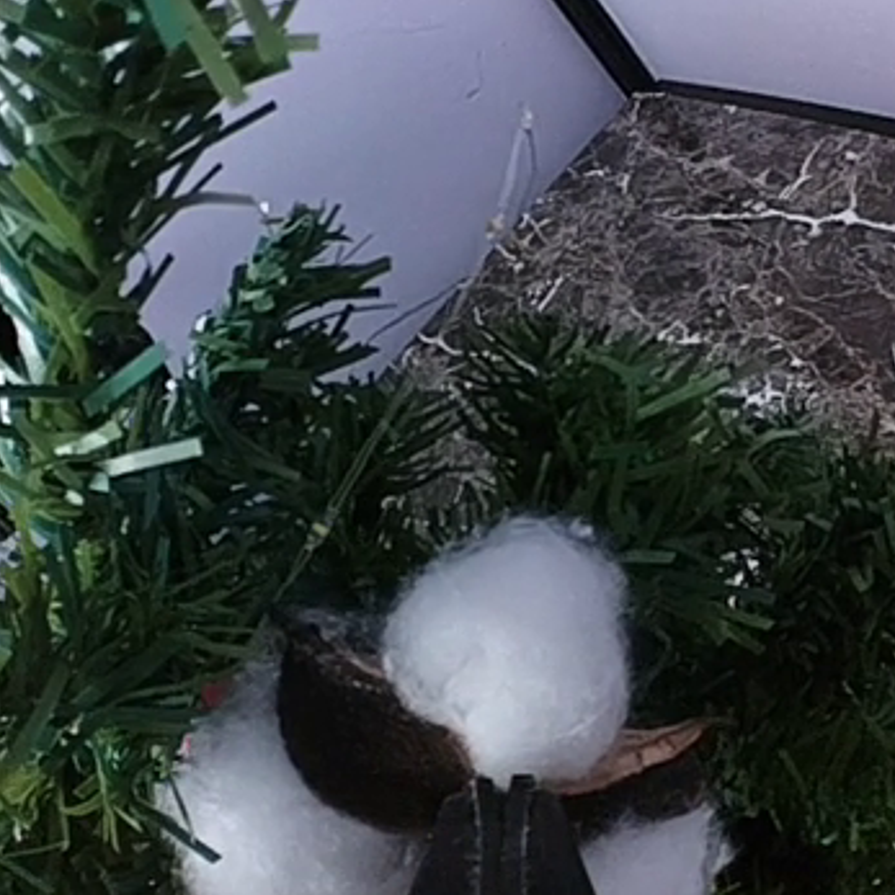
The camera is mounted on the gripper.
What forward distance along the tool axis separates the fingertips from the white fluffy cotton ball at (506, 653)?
9 millimeters

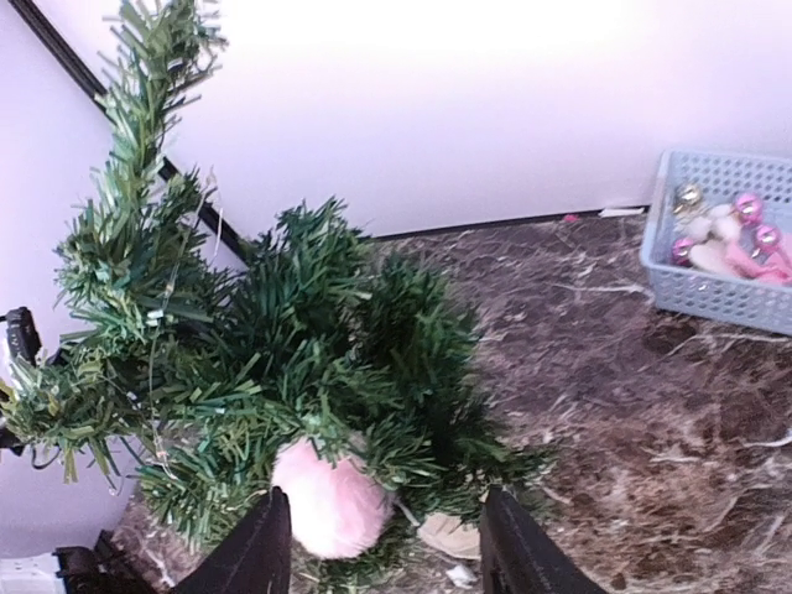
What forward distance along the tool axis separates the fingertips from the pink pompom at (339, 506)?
37 millimeters

